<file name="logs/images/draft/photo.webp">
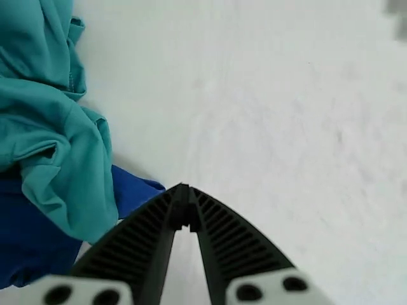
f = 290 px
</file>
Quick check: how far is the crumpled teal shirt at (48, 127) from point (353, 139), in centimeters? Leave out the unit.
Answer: 22.6
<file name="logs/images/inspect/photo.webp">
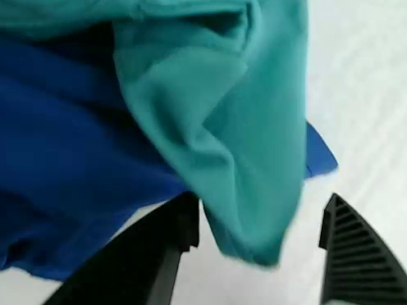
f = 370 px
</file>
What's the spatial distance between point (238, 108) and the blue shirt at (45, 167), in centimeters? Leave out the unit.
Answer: 7.0
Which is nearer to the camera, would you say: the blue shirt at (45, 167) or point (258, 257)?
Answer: point (258, 257)
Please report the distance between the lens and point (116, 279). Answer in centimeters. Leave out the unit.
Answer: 9.1
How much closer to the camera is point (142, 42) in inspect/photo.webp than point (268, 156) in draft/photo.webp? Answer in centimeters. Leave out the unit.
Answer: 13.8
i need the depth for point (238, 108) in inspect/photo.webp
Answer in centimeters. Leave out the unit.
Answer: 10.3
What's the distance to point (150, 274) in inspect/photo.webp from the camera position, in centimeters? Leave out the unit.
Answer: 9.3
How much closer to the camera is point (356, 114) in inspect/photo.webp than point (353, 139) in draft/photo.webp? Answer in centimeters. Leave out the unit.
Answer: 7.1
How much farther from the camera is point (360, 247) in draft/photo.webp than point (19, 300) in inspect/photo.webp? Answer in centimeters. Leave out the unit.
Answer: 5.2
